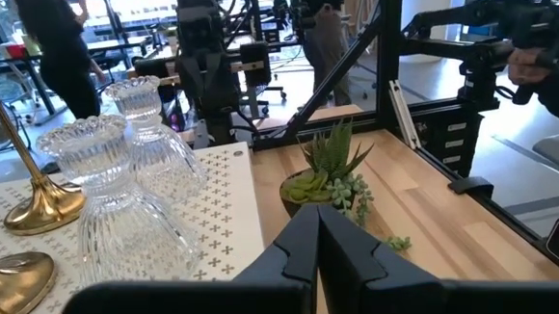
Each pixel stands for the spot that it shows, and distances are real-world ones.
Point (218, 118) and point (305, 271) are 60.2 cm apart.
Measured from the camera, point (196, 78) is 43.2 cm away.
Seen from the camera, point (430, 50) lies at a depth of 83.3 cm.
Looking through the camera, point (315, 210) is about 9.8 cm away.
